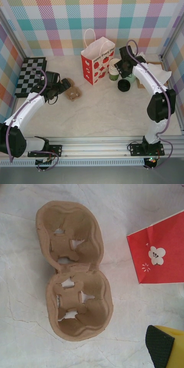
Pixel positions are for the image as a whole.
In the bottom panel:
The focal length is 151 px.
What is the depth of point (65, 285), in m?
0.259
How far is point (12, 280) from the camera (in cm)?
22.6
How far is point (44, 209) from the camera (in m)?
0.202
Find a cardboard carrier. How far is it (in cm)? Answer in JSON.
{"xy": [90, 245], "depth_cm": 24.3}
